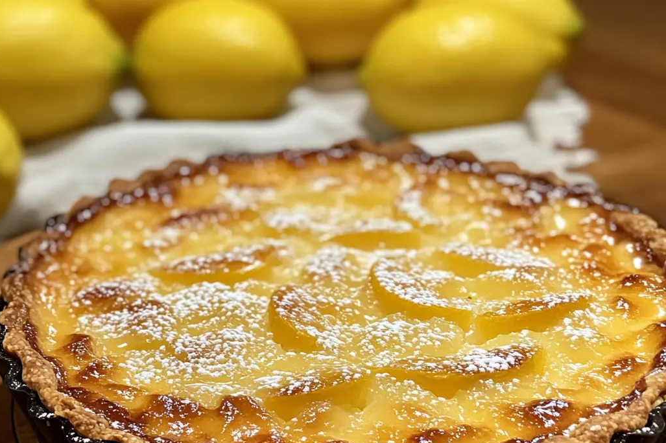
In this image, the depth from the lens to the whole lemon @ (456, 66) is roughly fifty-five centimetres.
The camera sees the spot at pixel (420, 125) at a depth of fifty-seven centimetres.
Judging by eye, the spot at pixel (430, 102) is fifty-six centimetres from the camera.
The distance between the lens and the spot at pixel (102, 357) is forty-two centimetres.
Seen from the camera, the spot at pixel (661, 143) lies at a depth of fifty-seven centimetres.
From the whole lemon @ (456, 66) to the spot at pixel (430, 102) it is two centimetres.
